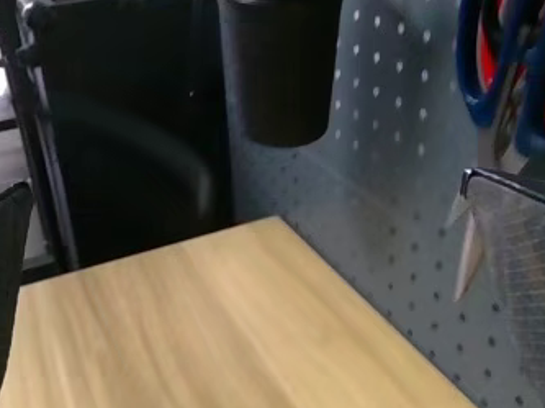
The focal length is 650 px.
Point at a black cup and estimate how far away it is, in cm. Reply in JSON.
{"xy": [280, 40], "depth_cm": 37.5}
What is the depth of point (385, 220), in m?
0.454
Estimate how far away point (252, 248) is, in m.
0.589
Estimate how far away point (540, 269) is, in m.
0.084
